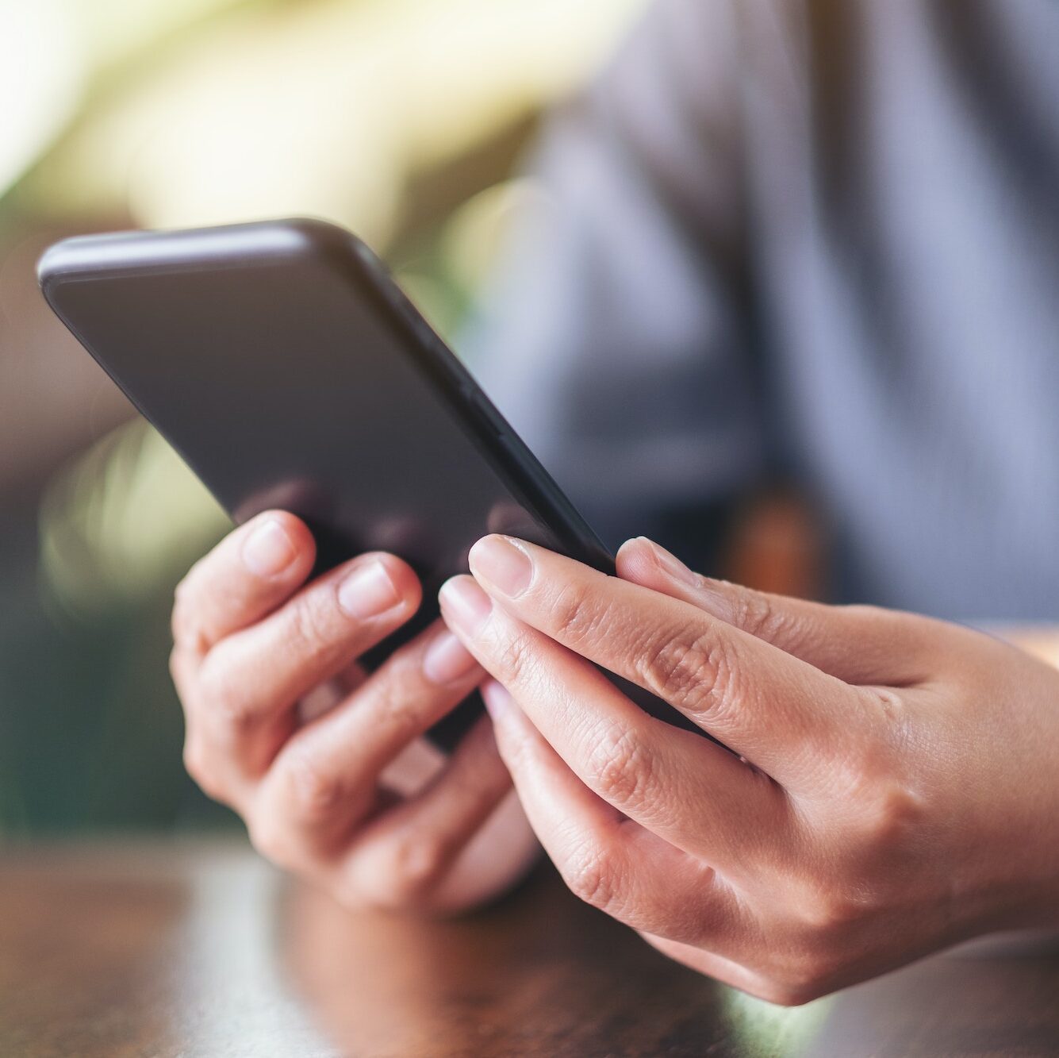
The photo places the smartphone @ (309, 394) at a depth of 29.1 cm.
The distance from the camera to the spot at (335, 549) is 33.8 cm.
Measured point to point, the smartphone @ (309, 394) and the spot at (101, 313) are 4.2 cm apart.
